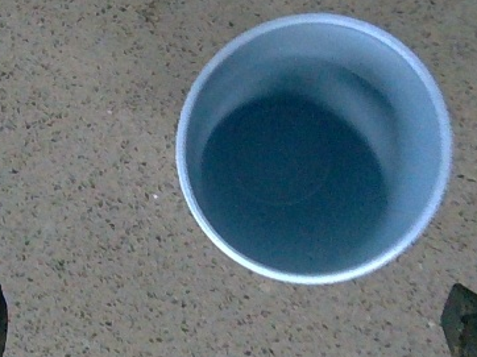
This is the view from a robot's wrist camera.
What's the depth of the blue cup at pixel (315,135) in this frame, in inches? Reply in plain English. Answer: The z-distance from the camera to the blue cup at pixel (315,135) is 9.9 inches.
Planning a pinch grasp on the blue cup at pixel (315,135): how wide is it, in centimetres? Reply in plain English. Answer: The blue cup at pixel (315,135) measures 7.6 centimetres across.
